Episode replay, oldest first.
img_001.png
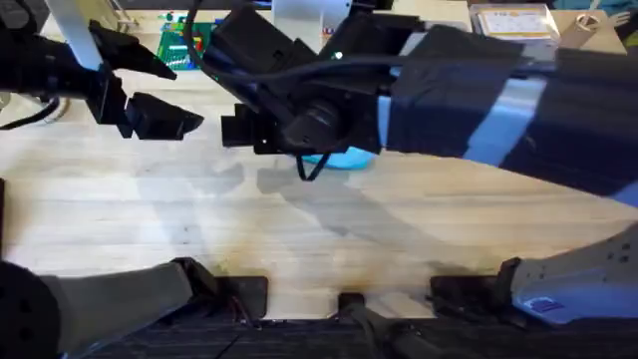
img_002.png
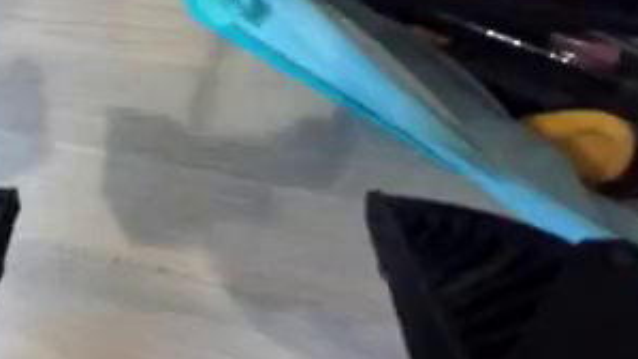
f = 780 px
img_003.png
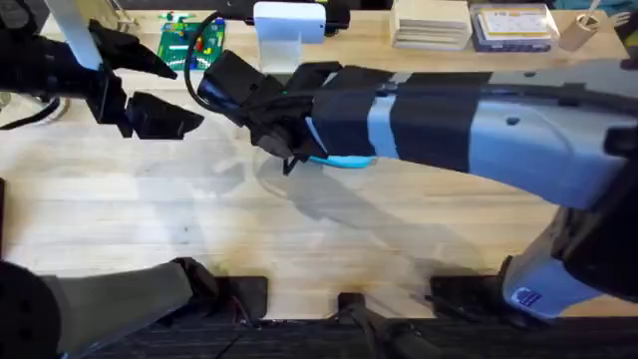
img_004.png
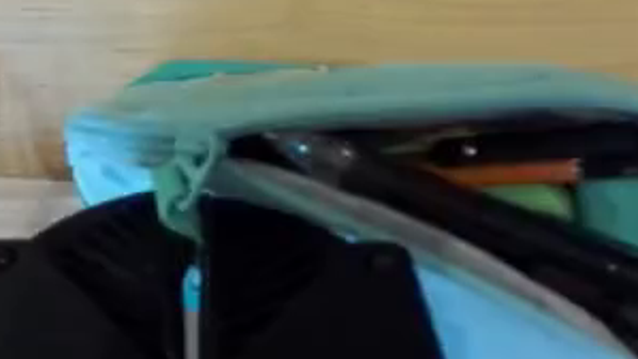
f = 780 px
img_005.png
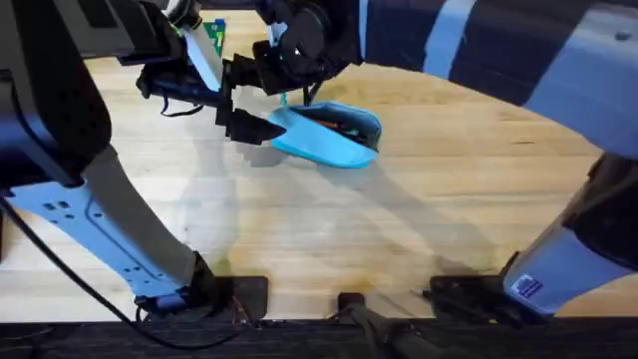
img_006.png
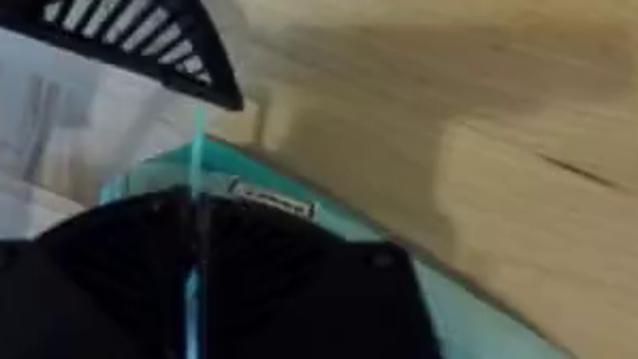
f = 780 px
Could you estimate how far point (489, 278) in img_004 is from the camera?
I'd say 19.5 cm.
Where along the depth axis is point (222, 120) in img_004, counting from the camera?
The depth is 18.5 cm.
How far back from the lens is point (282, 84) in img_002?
Point (282, 84) in img_002 sits about 31.1 cm away.
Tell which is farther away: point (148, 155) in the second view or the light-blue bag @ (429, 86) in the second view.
Point (148, 155) in the second view, by depth.
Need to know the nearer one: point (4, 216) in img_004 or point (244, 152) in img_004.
It's point (244, 152) in img_004.
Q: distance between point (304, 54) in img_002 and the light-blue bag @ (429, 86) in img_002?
4.6 cm
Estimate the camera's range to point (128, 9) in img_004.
Close to 26.6 cm.
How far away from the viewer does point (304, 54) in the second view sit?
It's 24.9 cm away.
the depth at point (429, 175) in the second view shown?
Roughly 31.2 cm from the viewpoint.
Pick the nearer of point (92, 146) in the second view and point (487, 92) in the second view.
point (487, 92) in the second view
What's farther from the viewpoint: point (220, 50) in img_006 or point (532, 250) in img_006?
point (532, 250) in img_006
